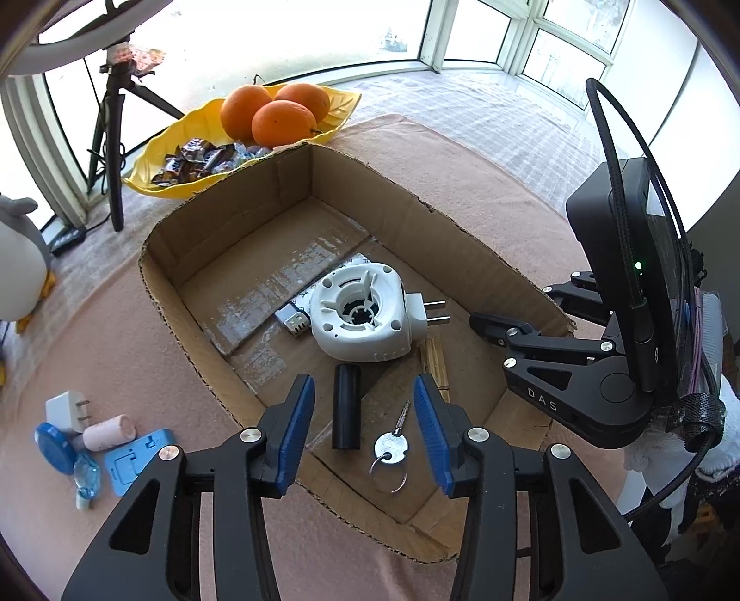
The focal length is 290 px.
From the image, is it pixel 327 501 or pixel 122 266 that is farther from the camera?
pixel 122 266

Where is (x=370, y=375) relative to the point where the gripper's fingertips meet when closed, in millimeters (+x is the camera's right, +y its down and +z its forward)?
(4, 9, 52)

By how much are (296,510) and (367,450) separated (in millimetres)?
62

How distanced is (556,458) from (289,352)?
0.164 m

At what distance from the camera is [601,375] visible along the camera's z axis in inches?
3.69

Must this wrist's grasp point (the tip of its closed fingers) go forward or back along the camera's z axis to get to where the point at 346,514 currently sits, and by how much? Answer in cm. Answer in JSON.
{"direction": "back", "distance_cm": 3.3}

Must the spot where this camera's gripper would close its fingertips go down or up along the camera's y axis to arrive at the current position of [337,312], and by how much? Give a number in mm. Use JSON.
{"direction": "up", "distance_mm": 32}

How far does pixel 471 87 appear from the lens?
0.567 metres

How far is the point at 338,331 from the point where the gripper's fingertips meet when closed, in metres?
0.033

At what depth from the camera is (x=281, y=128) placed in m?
0.247

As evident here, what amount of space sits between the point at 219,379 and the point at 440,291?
171mm

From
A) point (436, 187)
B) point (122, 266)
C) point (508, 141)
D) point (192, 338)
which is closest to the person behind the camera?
point (192, 338)

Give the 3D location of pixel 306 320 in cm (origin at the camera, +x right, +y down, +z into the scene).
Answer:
(-3.9, 0.8, 18.8)

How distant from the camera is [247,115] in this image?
0.264m

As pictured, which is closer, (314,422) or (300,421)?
(300,421)

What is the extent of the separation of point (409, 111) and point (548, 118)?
0.559 metres

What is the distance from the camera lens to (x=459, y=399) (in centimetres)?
18.1

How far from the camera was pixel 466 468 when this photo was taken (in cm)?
6.8

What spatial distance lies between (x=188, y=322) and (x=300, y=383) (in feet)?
0.348

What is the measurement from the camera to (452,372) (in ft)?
0.621

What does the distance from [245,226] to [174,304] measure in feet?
0.312

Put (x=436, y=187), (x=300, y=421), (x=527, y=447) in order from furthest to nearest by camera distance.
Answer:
(x=436, y=187), (x=527, y=447), (x=300, y=421)

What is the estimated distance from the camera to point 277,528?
5.26 inches

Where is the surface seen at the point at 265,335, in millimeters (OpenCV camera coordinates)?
(-68, 19, 188)

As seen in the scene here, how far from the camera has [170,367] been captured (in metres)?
0.173

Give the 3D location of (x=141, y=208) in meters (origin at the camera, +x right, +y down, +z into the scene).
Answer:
(-0.265, -0.118, 0.246)

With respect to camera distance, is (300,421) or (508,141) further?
(508,141)
